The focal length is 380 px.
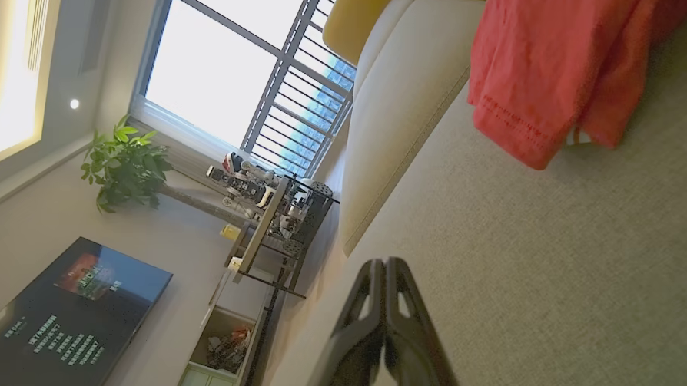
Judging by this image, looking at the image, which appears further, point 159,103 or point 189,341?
point 159,103

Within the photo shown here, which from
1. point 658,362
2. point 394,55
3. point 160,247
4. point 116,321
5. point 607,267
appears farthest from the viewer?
point 160,247

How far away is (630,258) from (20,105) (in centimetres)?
396.4

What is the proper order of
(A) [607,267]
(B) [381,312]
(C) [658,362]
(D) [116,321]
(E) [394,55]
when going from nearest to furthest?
(B) [381,312], (C) [658,362], (A) [607,267], (E) [394,55], (D) [116,321]

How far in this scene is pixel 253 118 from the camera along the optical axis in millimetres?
4389

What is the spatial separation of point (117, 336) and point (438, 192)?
2.884m

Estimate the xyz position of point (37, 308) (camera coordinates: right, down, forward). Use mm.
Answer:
(-1939, 732, 2462)

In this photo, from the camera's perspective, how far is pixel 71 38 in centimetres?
332.0

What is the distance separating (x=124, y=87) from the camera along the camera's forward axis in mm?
4030

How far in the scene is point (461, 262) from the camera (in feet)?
0.822

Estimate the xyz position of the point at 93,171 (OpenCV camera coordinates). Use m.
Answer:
(-2.173, -0.177, 3.524)

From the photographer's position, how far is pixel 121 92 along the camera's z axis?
4.053m

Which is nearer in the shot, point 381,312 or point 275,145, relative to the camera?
point 381,312

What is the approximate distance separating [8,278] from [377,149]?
117.85 inches

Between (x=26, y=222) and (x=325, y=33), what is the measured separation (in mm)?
2639

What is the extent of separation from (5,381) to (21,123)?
2.016 meters

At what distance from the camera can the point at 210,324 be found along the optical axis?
2.791 meters

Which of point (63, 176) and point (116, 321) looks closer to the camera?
point (116, 321)

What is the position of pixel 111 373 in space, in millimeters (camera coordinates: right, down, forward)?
(-1473, 1144, 2394)

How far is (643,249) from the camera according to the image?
0.476ft

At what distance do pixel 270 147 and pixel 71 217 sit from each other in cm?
202.5

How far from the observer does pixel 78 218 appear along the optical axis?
324.2cm

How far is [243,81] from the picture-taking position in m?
4.245
